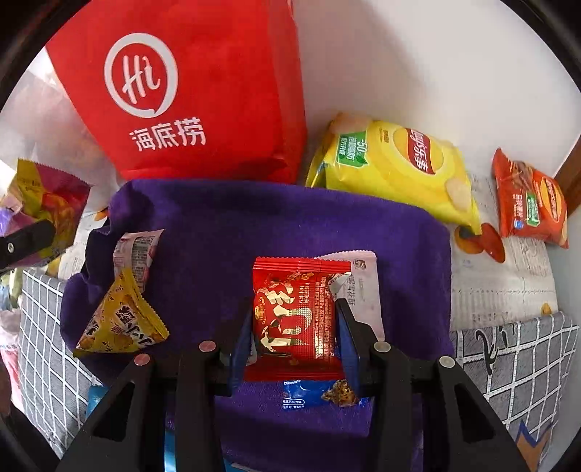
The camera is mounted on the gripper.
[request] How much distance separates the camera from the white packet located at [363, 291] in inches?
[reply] around 6.0 in
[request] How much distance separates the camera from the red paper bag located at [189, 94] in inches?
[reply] around 4.8 in
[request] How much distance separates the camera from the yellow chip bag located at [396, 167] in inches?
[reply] around 7.1 in
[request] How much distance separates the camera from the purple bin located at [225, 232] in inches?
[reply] around 7.9 in
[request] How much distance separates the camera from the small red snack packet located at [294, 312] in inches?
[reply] around 4.0 in
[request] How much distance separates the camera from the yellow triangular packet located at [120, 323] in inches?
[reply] around 5.0 in
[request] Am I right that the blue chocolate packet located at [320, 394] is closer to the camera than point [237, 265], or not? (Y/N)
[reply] Y
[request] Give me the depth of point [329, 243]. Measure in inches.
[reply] around 7.2 in
